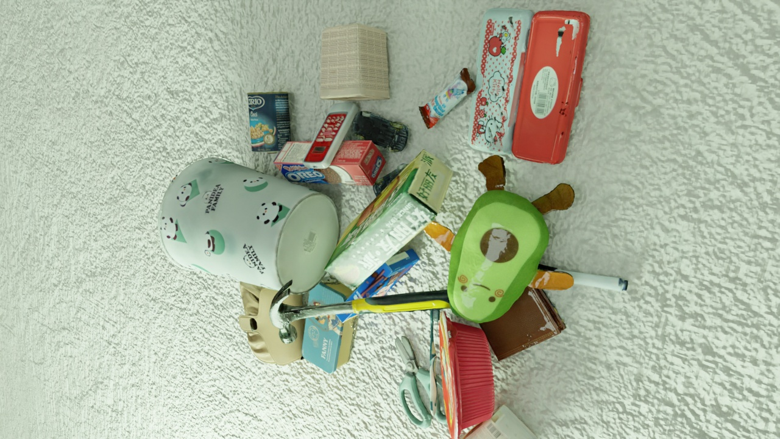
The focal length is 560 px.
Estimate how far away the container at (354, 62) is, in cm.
90.2
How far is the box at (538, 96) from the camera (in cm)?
77.3
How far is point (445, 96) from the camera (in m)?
0.836
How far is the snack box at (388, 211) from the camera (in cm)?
87.7
